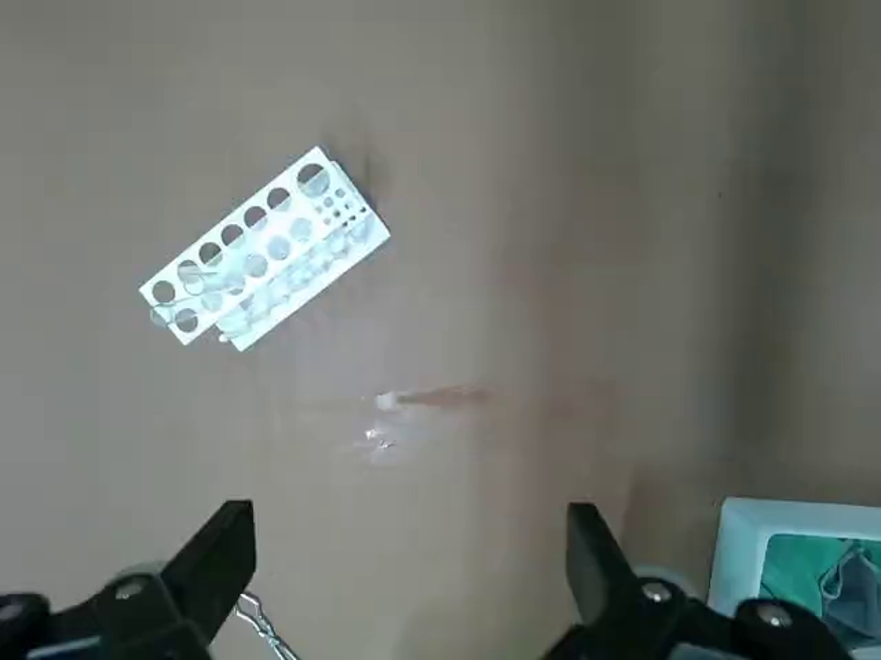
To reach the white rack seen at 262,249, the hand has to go left.
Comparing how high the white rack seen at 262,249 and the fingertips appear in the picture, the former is higher.
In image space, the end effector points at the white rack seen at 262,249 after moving up.
